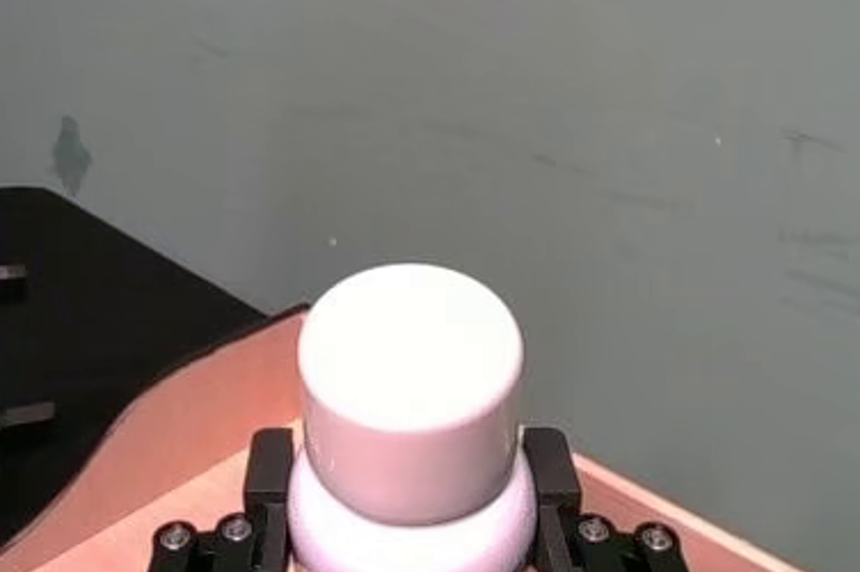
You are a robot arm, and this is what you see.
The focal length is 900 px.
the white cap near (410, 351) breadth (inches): 1.2
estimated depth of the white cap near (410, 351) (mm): 135
